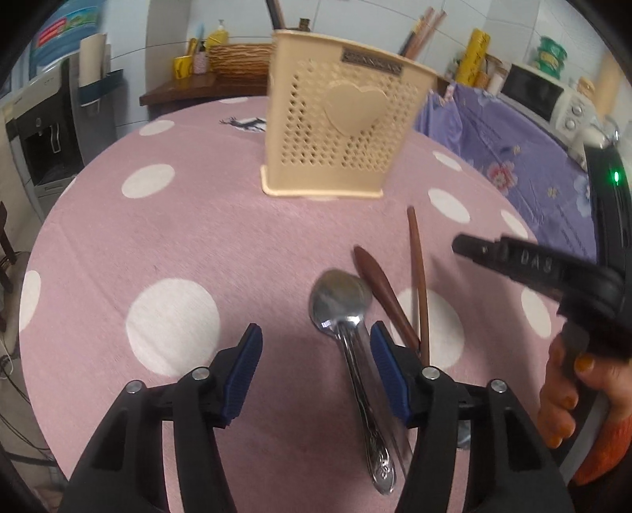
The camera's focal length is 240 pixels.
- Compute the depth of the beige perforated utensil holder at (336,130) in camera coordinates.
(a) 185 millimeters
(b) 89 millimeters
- a
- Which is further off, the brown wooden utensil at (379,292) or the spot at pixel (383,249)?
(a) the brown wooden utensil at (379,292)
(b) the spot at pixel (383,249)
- b
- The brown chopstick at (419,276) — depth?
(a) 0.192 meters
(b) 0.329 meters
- a
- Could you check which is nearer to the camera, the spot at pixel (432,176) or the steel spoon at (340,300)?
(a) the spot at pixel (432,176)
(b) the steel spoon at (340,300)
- b
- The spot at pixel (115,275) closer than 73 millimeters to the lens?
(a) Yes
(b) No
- b
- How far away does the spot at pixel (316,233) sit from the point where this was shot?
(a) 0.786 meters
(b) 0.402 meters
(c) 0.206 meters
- c
